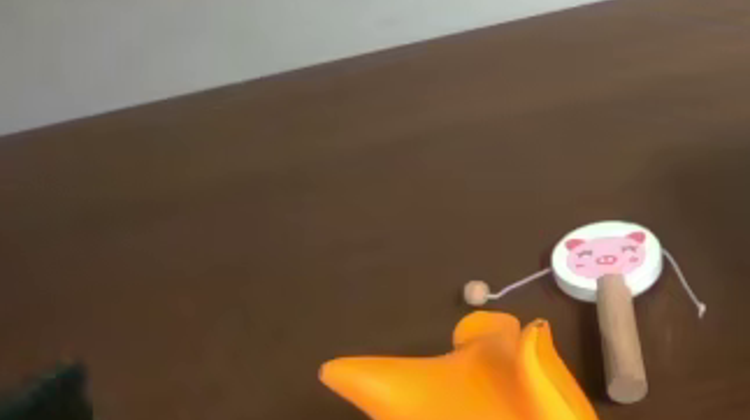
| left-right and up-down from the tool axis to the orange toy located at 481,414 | Right: 0.005 meters, then down: 0.103 meters. |
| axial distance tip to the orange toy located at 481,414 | 0.093 meters. |
